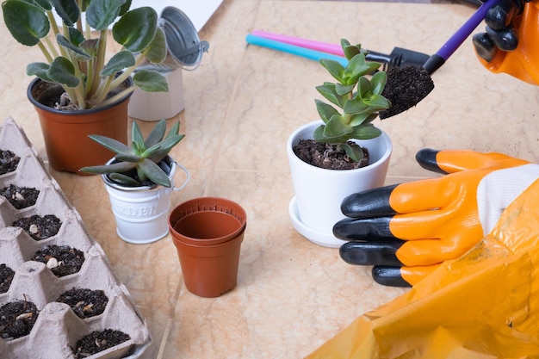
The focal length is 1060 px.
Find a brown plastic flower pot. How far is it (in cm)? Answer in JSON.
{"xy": [77, 131], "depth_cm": 102.0}
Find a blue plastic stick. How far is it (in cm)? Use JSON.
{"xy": [294, 49], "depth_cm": 126.9}
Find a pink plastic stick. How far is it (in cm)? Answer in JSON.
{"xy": [302, 42], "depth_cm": 127.6}
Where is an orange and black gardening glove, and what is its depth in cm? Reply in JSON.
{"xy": [430, 214], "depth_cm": 88.1}
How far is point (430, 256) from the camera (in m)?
0.883
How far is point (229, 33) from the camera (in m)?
1.335
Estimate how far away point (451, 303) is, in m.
0.797
